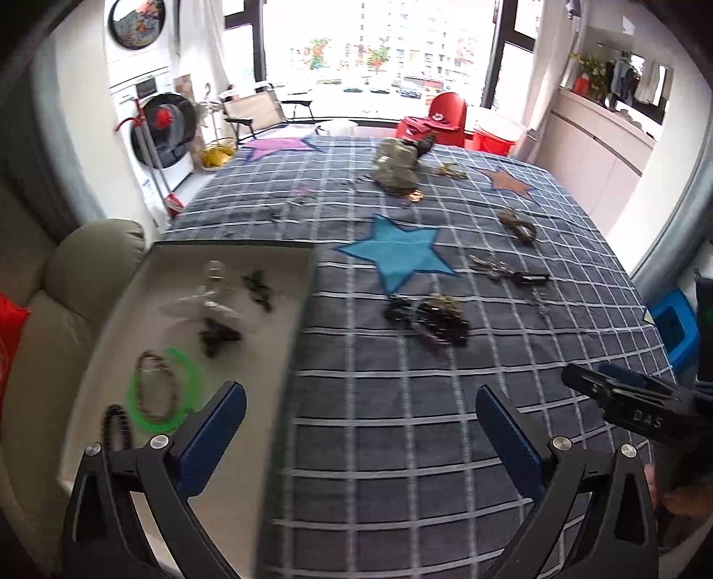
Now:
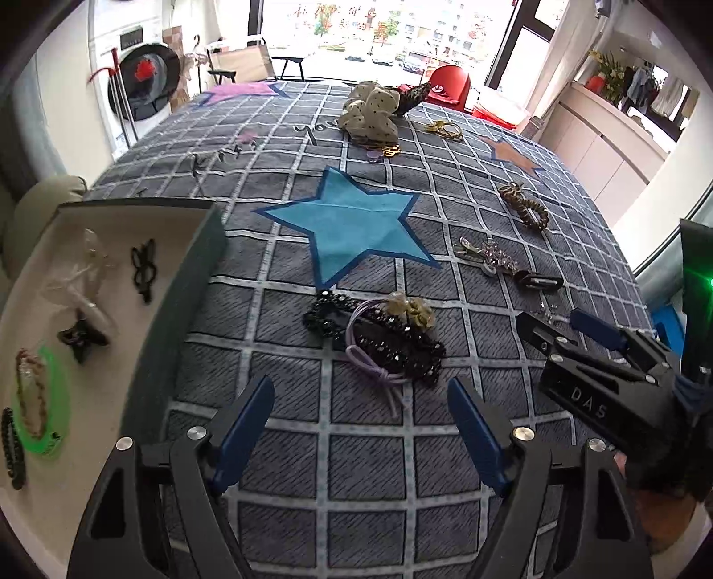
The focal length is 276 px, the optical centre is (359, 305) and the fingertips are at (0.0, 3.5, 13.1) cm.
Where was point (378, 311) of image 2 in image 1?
[427, 304]
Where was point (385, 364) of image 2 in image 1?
[436, 334]
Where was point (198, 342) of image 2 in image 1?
[314, 332]
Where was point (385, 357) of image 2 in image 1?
[435, 330]
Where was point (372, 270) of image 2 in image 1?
[418, 282]
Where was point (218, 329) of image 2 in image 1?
[327, 323]
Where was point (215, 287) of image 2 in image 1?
[317, 298]
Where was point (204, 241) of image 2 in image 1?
[311, 270]
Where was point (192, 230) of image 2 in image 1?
[304, 263]
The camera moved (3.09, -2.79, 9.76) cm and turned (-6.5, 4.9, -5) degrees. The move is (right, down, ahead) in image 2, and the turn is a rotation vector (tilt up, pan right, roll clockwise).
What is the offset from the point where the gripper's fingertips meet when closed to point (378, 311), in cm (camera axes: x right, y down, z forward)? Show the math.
In image 1: (427, 304)
Lens distortion: small
Without the rotation = (427, 304) rotated by (6.5, -4.9, 5) degrees = (404, 278)
Shift in y = 278 - 311 = -33 px
Pixels from centre = 278 - 305 = -27 px
Depth = (focal length * move down - pixels from centre * move ahead) / shift = (276 * (-2.79) - (-27) * 9.76) / (-33) = (-770.04 - (-263.52)) / (-33) = -506.52 / (-33) = 15.3 cm
Right of the camera = (x - centre x) * depth / focal length = (378 - 359) * 15.3 / 276 = 1.1 cm
Down from the camera = (y - centre y) * depth / focal length = (311 - 305) * 15.3 / 276 = 0.3 cm
Offset = (right, down, depth) - fingertips = (1.1, 0.3, 15.3) - (0.0, 3.5, 13.1) = (1.1, -3.2, 2.2) cm
Would closing now pinch that exact spot? no
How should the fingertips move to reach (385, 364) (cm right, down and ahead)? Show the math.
In image 1: (436, 334)
Lens distortion: small
Without the rotation = (436, 334) rotated by (6.5, -4.9, 5) degrees = (409, 308)
Shift in y = 308 - 364 = -56 px
Pixels from centre = 308 - 305 = 3 px
Depth = (focal length * move down - pixels from centre * move ahead) / shift = (276 * (-2.79) - 3 * 9.76) / (-56) = (-770.04 - 29.28) / (-56) = -799.32 / (-56) = 14.3 cm
Right of the camera = (x - centre x) * depth / focal length = (385 - 359) * 14.3 / 276 = 1.3 cm
Down from the camera = (y - centre y) * depth / focal length = (364 - 305) * 14.3 / 276 = 3.1 cm
Offset = (right, down, depth) - fingertips = (1.3, 3.1, 14.3) - (0.0, 3.5, 13.1) = (1.3, -0.4, 1.2) cm
Would closing now pinch that exact spot? maybe
